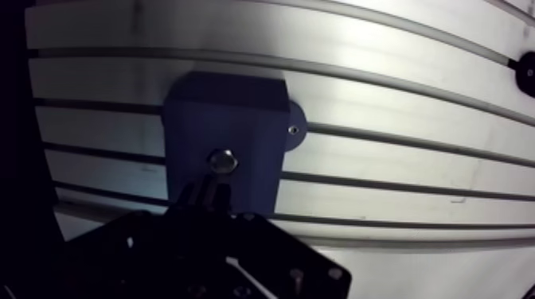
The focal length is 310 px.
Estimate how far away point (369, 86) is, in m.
0.232
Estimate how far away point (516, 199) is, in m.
0.292
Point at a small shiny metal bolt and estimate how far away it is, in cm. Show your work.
Pixel: (221, 159)
Endpoints: (208, 161), (237, 161)
Size in the image = 237 − 208 = 29 px
True size ≈ 1.8 cm
Distance from the camera = focal length × true size / size in the image = 310 × 1.8 / 29 = 19.2 cm
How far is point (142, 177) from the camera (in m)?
0.281
